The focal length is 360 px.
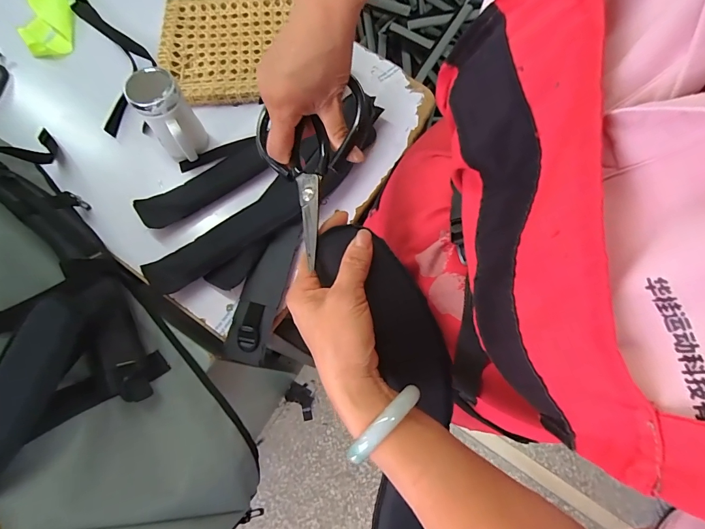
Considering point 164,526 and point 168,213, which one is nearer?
point 164,526

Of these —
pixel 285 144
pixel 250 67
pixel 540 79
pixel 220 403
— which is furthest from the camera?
pixel 250 67

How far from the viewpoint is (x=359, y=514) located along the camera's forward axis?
3.669 feet

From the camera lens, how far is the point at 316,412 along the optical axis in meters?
1.206

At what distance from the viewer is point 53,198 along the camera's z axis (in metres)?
0.562

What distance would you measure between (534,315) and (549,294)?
15 millimetres

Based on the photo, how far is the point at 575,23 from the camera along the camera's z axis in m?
0.169

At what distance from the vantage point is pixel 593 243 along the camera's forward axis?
15.1cm

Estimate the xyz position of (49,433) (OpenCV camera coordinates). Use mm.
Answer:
(-344, 192, 414)

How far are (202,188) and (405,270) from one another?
44.0 centimetres

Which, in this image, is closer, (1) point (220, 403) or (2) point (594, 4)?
(2) point (594, 4)

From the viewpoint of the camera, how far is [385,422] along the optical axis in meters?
0.250

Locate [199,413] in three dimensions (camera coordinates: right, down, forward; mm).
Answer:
(-212, 206, 505)

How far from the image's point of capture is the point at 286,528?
1107 millimetres

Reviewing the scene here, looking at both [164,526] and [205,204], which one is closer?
[164,526]

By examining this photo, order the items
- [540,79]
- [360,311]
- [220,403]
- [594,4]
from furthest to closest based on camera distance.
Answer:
[220,403] → [360,311] → [540,79] → [594,4]

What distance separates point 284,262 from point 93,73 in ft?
1.866

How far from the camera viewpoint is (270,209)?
0.593 m

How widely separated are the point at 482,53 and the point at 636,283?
0.150m

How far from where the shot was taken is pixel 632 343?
154 mm

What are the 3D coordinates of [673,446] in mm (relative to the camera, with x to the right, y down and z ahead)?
(123, 70, 140)

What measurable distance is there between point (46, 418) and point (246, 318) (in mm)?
249

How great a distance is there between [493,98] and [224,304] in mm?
487
